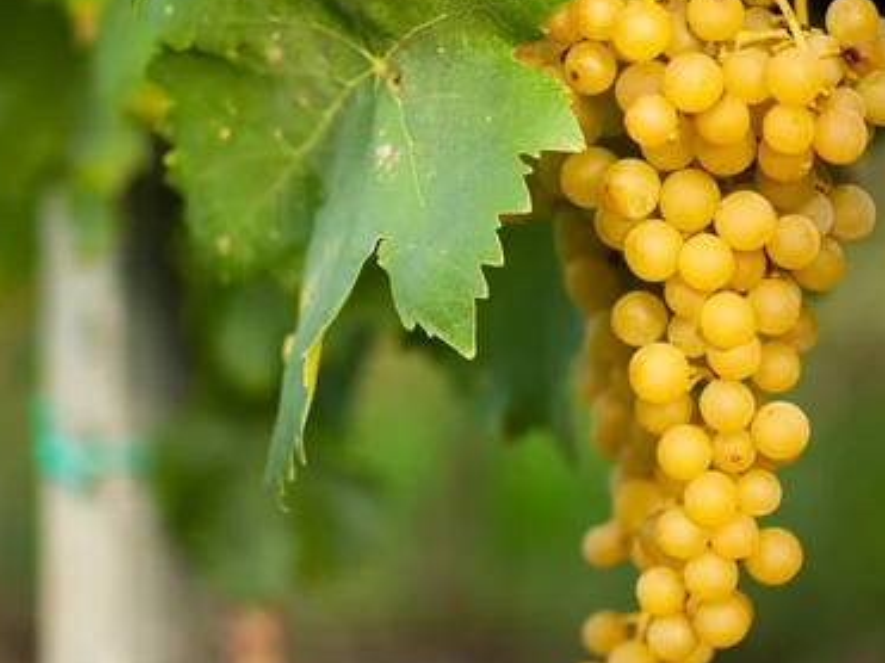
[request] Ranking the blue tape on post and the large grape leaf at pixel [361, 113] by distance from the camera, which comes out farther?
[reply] The blue tape on post.
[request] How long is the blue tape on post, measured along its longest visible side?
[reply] Approx. 65mm.
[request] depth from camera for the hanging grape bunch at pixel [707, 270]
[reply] Approx. 636mm.
